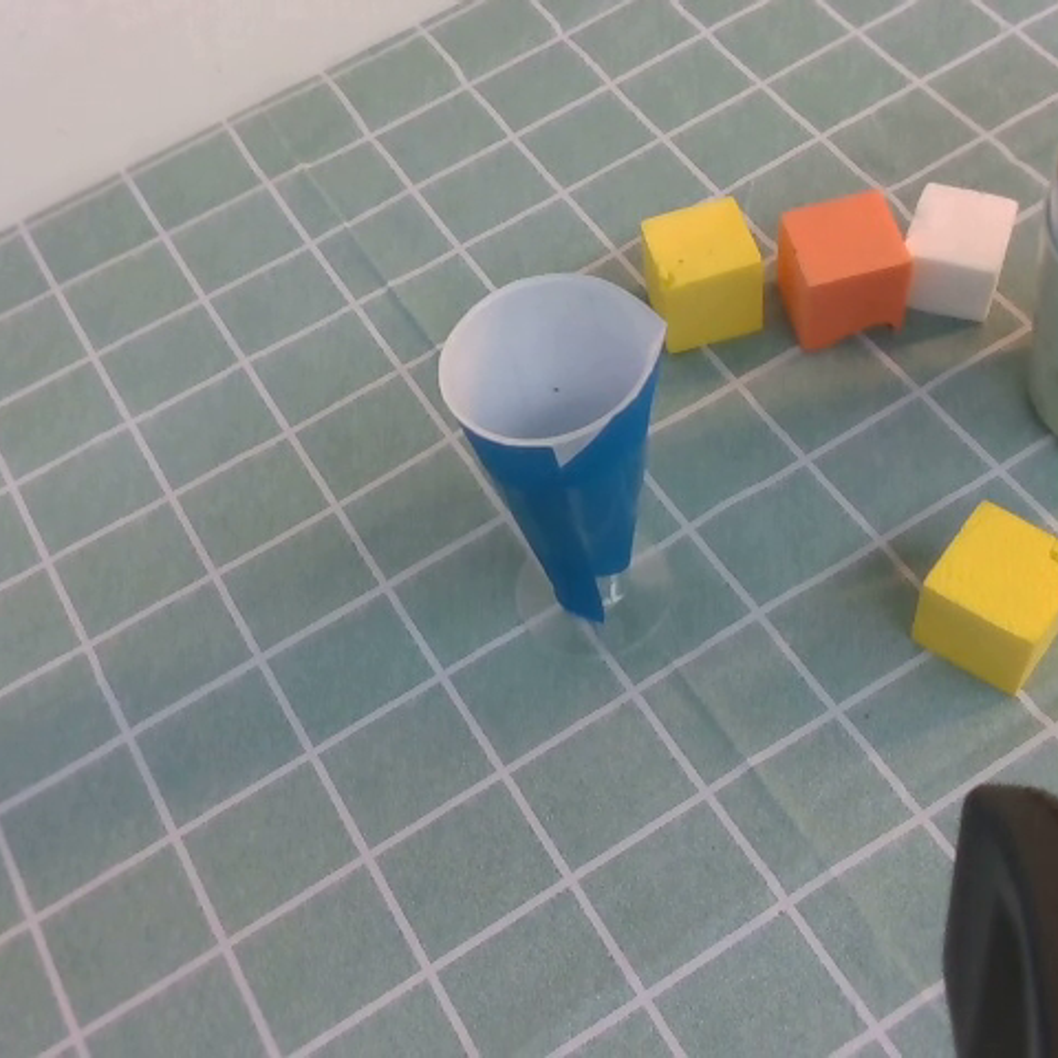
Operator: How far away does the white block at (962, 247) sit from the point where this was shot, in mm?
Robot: 458 mm
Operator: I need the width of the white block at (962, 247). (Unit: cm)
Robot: 3.2 cm
